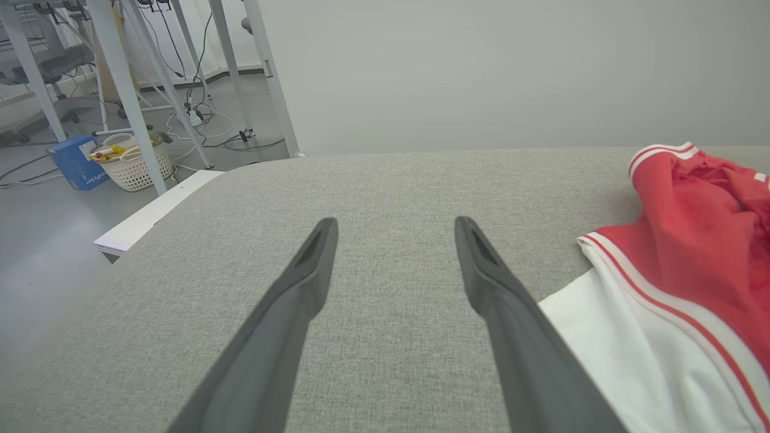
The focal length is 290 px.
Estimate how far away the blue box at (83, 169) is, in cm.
112.2
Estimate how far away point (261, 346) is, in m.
0.061
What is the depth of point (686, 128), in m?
0.545
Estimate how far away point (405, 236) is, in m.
0.257
